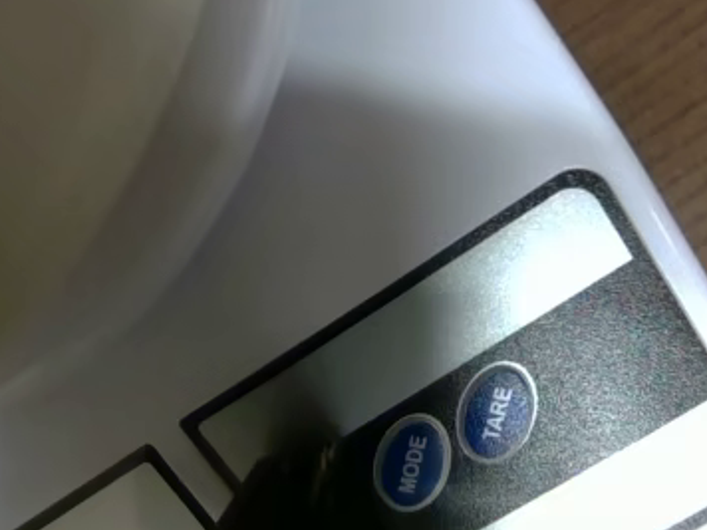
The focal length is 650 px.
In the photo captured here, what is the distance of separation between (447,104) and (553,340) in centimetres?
3.5

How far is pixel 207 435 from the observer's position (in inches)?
3.66

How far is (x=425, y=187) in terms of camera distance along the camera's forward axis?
0.287 ft

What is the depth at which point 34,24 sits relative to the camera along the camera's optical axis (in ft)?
0.291

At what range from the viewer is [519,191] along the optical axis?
87mm

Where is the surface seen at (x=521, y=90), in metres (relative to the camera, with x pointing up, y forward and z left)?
(0.023, 0.086, -0.022)

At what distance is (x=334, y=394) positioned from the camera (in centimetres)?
9.2

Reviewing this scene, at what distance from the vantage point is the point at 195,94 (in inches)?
3.44

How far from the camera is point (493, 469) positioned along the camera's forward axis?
3.72 inches

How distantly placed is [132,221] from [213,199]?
1.3 cm

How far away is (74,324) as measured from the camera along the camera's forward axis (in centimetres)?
9.3

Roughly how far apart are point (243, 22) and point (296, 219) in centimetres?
2.7

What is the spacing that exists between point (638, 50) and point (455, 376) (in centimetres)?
6.0

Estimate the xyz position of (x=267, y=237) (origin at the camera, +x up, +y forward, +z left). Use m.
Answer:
(0.004, 0.089, 0.012)

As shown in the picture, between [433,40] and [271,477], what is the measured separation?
0.062 metres

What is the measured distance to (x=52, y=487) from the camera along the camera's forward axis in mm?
94

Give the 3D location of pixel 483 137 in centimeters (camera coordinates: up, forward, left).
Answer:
(1.7, 8.6, -1.7)
